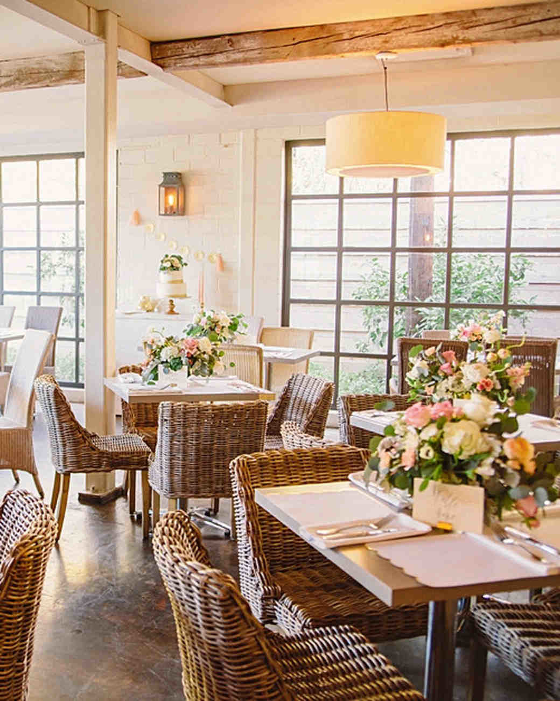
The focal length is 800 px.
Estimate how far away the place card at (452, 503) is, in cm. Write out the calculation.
Opposite edges: (412, 502), (484, 511)
Actual span ~ 18.5 cm
Span in the image = sqrt((484 - 412)**2 + (511 - 502)**2) = 73 px
Distance from the camera = focal length * actual span / span in the image = 800 * 18.5 / 73 = 202.7 cm
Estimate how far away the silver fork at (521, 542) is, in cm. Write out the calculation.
Opposite edges: (493, 526), (557, 562)
Actual span ~ 18.1 cm
Span in the image = sqrt((557 - 493)**2 + (562 - 526)**2) = 73 px
Distance from the camera = focal length * actual span / span in the image = 800 * 18.1 / 73 = 198.4 cm
